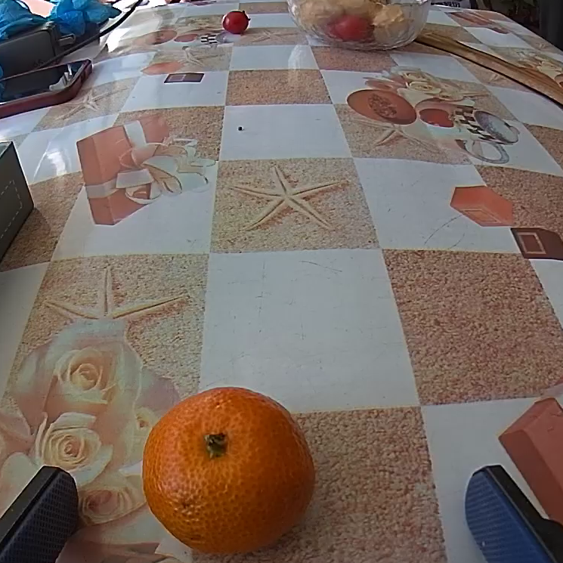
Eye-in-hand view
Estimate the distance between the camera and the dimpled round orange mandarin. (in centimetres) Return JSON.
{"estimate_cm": 8.8}
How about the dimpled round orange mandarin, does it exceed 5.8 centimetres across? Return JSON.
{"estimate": false}
